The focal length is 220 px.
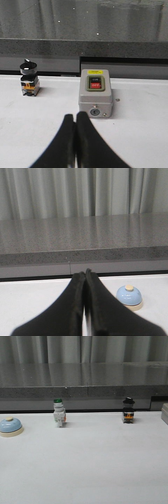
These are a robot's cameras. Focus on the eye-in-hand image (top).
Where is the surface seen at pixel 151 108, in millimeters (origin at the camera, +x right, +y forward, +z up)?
(128, 432, -46)

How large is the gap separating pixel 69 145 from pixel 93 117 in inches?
12.56

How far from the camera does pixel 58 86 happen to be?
1.646ft

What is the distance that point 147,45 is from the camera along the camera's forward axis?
18.76 inches

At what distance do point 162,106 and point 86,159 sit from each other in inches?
15.51

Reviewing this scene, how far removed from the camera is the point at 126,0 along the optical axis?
3.080ft

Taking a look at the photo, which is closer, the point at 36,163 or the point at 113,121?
the point at 36,163

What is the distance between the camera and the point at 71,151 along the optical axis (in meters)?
0.08

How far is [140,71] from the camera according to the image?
525mm

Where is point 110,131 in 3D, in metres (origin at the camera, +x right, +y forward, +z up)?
(0.043, 0.377, -0.078)

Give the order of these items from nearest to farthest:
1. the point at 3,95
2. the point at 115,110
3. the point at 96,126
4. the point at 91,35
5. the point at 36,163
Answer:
the point at 36,163
the point at 96,126
the point at 115,110
the point at 3,95
the point at 91,35

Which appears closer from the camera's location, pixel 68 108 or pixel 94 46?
pixel 68 108

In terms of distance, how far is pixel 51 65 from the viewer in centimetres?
53.4

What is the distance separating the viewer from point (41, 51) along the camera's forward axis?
502 millimetres

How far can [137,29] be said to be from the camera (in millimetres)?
560

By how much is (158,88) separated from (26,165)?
0.32 m

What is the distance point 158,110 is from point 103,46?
174 mm

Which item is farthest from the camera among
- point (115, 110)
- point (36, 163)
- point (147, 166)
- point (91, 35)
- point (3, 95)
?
point (91, 35)

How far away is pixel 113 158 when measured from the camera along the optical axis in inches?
2.95

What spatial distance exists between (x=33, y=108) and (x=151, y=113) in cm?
22.2

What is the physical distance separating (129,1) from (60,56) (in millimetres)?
534

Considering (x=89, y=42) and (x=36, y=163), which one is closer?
(x=36, y=163)

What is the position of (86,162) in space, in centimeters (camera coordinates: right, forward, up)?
(0.1, 7.3, -2.5)
